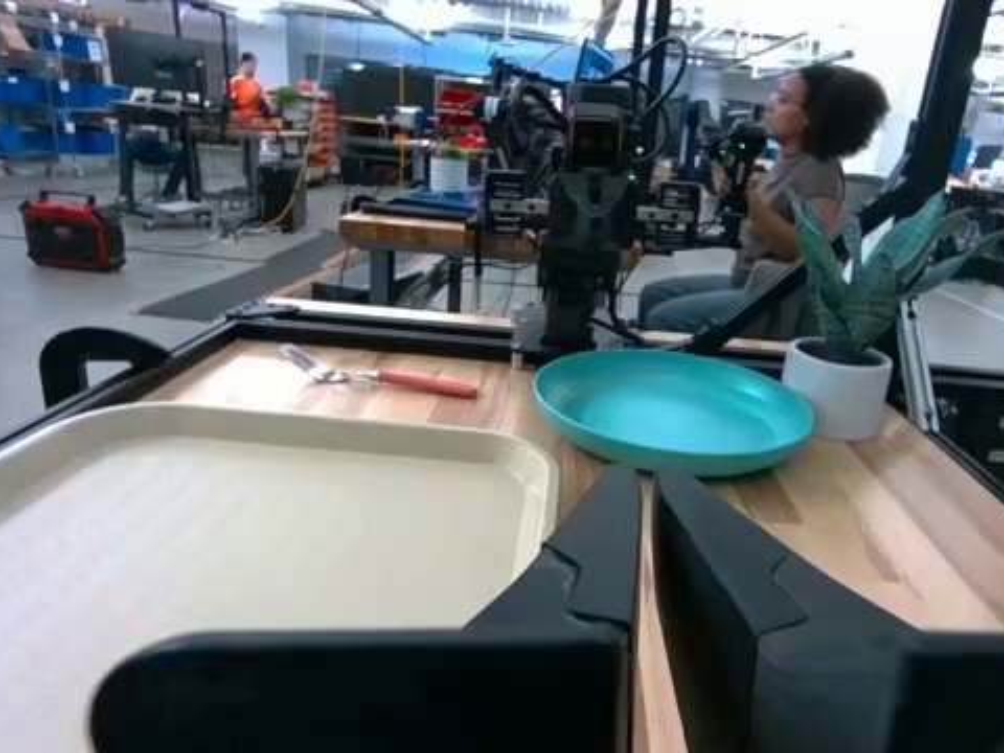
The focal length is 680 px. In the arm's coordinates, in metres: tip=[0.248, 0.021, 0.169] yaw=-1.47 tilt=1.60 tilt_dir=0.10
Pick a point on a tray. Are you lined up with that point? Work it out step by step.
Tray: pixel (168, 519)
Going straight down, the gripper lands: below the image
Offset right in the image ≈ -0.258 m
Offset up in the image ≈ 0.264 m
Image right, in the arm's axes = (cos(yaw), sin(yaw)) = (cos(-1.47), sin(-1.47)) = (0.101, -0.995)
Image up, in the arm's axes = (-sin(yaw), cos(yaw)) = (0.995, 0.101)
Move = offset right × image right + offset up × image up = -0.258 × (0.101, -0.995) + 0.264 × (0.995, 0.101) = (0.237, 0.283) m
Target = tip + move = (0.248, 0.021) + (0.237, 0.283) = (0.485, 0.304) m
Distance to move = √(0.237² + 0.283²) = 0.369 m
Lined up (within 0.02 m)? 0.369 ≥ 0.02, so no
